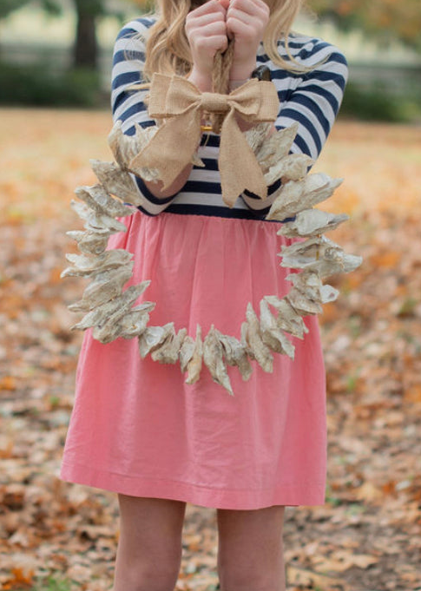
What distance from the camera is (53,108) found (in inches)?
1181

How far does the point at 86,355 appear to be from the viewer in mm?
2477

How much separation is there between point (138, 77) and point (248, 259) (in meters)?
0.46

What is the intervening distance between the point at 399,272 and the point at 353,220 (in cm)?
239

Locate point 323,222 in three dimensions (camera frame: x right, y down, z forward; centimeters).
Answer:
(22, -14, 234)

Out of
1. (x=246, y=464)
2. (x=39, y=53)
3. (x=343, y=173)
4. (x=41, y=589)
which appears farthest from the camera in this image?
(x=39, y=53)

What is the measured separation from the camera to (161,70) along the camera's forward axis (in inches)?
95.0

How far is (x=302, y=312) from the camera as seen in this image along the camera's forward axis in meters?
2.34

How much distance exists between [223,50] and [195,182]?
0.88 feet

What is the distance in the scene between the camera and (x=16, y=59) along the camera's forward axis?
3557 centimetres

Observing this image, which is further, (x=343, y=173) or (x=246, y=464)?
(x=343, y=173)

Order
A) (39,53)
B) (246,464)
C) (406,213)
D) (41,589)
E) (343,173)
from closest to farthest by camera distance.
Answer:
1. (246,464)
2. (41,589)
3. (406,213)
4. (343,173)
5. (39,53)

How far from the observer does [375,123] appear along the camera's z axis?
30.6 m

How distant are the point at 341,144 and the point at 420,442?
16.6m

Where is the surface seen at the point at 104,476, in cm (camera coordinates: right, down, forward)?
(-22, 37, 237)

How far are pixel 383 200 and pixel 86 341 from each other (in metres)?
10.2

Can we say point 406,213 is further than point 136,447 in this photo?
Yes

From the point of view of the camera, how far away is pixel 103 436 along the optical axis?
2395 mm

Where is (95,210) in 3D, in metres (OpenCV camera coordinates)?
(-0.24, -0.18, 2.44)

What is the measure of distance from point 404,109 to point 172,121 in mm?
31547

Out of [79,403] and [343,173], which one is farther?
[343,173]

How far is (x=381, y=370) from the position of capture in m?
6.23

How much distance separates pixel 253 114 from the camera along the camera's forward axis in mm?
2246
